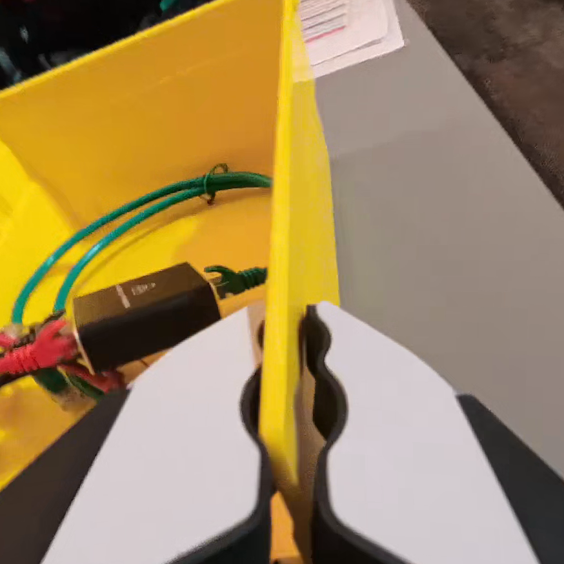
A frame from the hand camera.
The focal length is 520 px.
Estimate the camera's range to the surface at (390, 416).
Depth: 89 millimeters.

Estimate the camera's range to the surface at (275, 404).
Depth: 100 millimeters.

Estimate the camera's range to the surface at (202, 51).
Depth: 309 millimeters.

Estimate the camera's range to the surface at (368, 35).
Depth: 465 millimeters.

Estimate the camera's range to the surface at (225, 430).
Depth: 85 millimeters.

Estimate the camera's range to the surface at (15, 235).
Depth: 327 millimeters.

